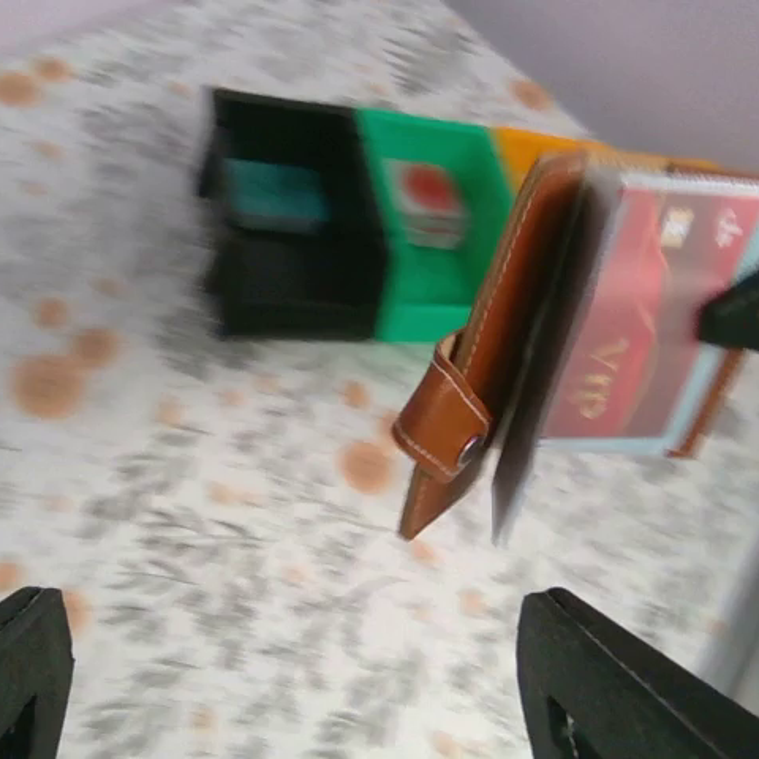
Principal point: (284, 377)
what's the x/y/z offset of the red credit card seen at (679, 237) from the fingertips in inches? camera axes: x right, y down, z forward
Answer:
(4.6, -3.0, 4.3)
